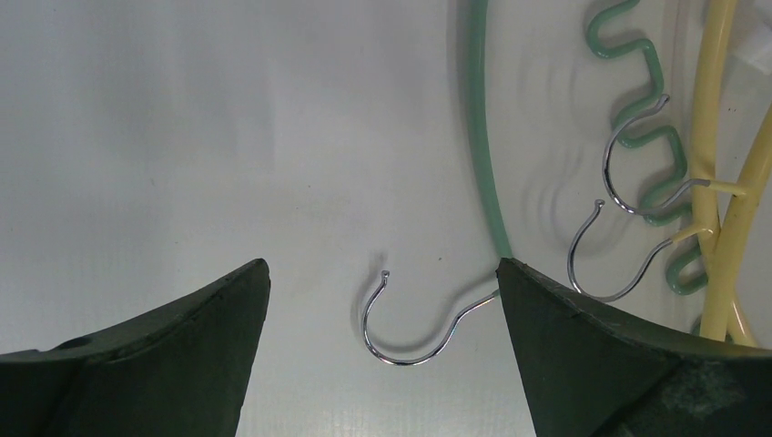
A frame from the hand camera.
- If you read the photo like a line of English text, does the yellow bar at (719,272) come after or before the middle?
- After
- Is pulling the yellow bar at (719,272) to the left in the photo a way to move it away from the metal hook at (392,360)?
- No
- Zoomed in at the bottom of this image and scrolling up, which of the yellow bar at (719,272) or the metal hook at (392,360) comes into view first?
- The metal hook
